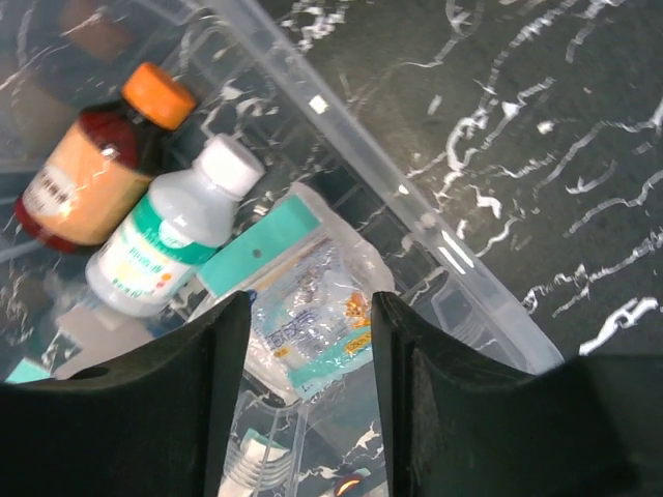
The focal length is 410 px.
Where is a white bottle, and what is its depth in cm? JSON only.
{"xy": [171, 232], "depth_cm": 19.1}
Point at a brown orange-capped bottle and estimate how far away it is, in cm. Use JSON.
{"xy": [98, 159], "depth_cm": 18.5}
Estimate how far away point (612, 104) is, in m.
0.207
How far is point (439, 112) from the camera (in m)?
0.213
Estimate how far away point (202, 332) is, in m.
0.098
